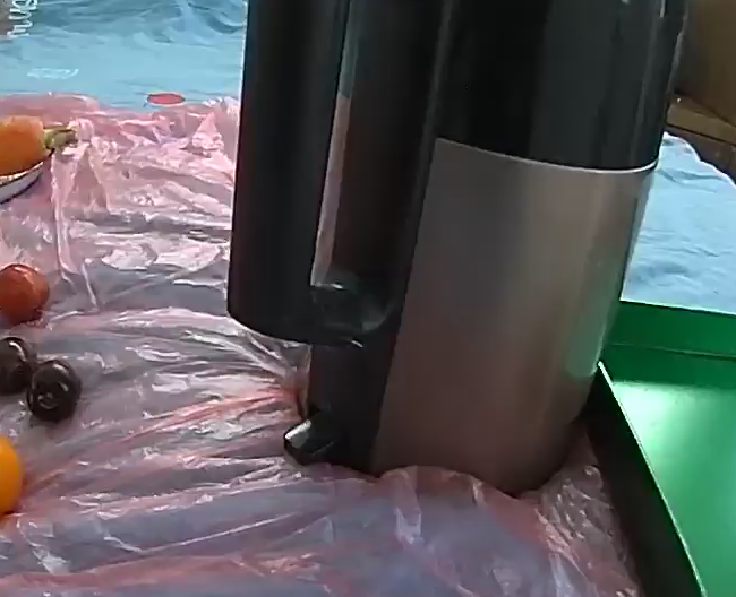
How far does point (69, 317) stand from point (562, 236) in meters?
0.260

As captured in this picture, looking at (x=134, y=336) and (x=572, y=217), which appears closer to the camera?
(x=572, y=217)

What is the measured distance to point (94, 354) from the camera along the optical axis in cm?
33.6

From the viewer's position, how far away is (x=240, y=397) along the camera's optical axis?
0.328 metres

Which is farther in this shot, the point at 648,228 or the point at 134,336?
the point at 648,228

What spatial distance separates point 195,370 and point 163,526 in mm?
103

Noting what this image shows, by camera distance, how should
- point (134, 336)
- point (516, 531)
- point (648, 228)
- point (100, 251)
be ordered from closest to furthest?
point (516, 531)
point (134, 336)
point (100, 251)
point (648, 228)

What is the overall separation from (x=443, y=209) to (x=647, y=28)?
0.098 m

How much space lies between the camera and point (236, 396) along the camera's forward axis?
32.8 centimetres

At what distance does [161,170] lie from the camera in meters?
0.532

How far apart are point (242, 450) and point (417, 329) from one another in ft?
0.310

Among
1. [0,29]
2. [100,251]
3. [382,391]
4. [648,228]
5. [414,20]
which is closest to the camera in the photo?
[414,20]

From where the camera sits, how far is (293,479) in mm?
277

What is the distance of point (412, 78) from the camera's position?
0.726 feet

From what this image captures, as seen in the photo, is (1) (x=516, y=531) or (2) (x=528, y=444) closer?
(1) (x=516, y=531)

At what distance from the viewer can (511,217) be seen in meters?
0.238

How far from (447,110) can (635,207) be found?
0.284 ft

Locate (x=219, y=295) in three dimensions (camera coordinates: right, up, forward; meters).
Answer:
(-0.083, 0.002, 0.385)

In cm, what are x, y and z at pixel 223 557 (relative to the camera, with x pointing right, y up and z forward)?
(-5.2, -9.4, 23.8)

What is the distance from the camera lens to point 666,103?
239mm

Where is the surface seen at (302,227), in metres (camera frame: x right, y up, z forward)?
(-0.019, 0.022, 0.211)

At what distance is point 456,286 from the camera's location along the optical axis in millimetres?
256

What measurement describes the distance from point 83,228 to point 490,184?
0.987ft
